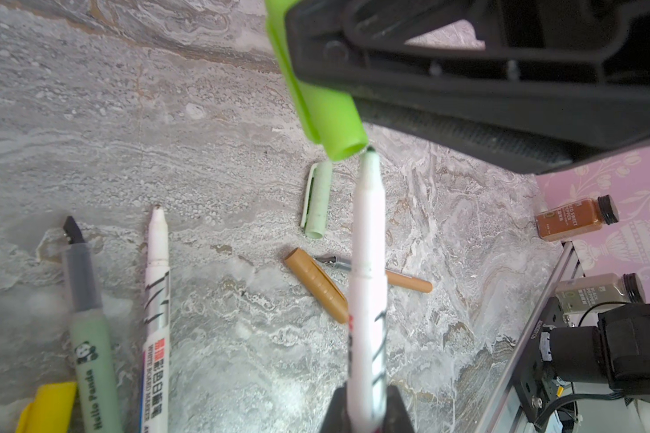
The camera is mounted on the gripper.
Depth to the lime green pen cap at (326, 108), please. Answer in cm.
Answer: About 7.2 cm
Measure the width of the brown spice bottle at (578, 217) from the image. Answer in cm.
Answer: About 4.9 cm
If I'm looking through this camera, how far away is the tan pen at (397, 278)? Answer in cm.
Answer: About 25.2 cm
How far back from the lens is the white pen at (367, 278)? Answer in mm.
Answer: About 75 mm
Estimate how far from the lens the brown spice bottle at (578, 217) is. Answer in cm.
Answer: About 47.8 cm
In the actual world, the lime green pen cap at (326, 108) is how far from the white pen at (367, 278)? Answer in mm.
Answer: About 40 mm
